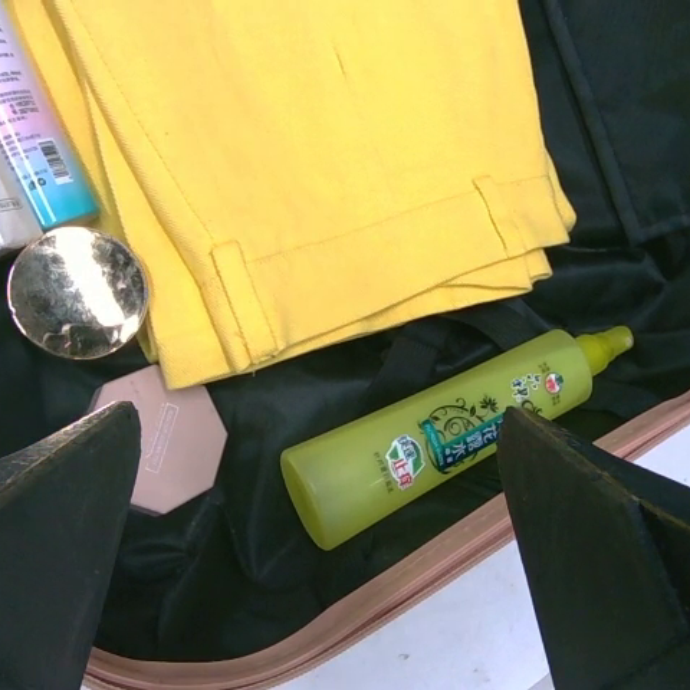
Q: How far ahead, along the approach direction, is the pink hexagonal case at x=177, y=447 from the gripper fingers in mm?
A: 66 millimetres
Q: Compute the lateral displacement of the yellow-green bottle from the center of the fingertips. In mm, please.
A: Right 57 millimetres
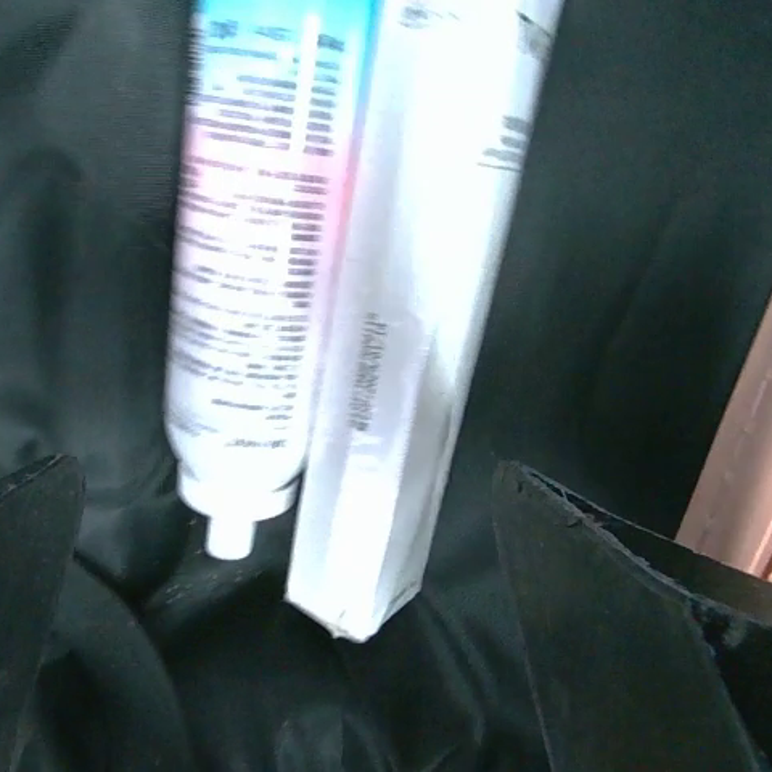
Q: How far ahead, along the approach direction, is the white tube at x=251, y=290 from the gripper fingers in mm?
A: 41 millimetres
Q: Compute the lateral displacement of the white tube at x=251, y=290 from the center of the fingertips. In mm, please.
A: Left 9 millimetres
